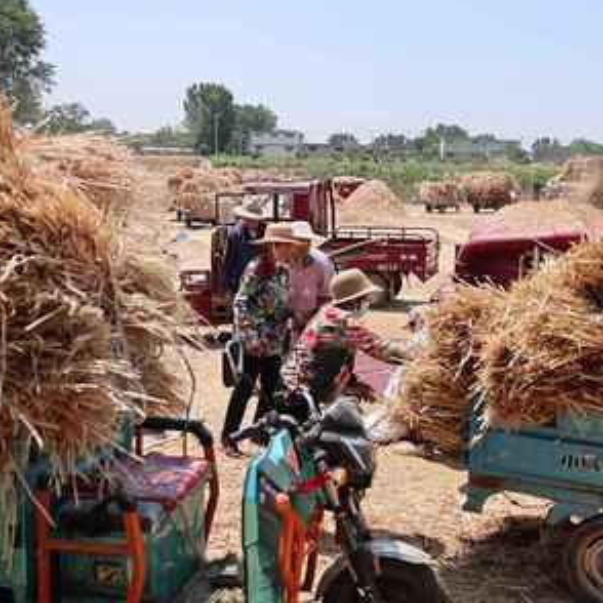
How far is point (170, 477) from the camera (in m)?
4.01
